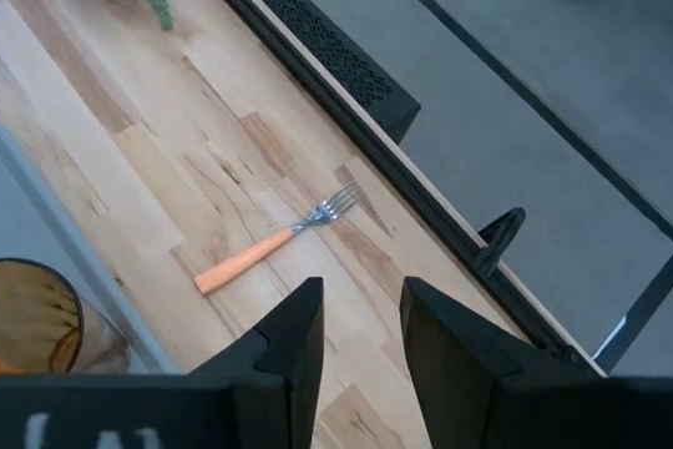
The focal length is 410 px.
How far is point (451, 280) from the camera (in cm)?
45.2
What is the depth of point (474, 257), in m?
0.450
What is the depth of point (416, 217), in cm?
47.5
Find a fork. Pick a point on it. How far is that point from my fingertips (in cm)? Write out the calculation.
Where the fingertips would meet: pixel (363, 295), depth: about 10.9 cm
Fork: pixel (329, 210), depth: about 45.8 cm
Forward = object depth - fingertip depth = 45.8 - 10.9 = 34.9 cm
Right of the fingertips: about -0.4 cm
Down from the fingertips: about -3.7 cm
Total distance = sqrt(forward^2 + right^2 + down^2) = sqrt(34.9^2 + (-0.4)^2 + (-3.7)^2) = 35.1 cm
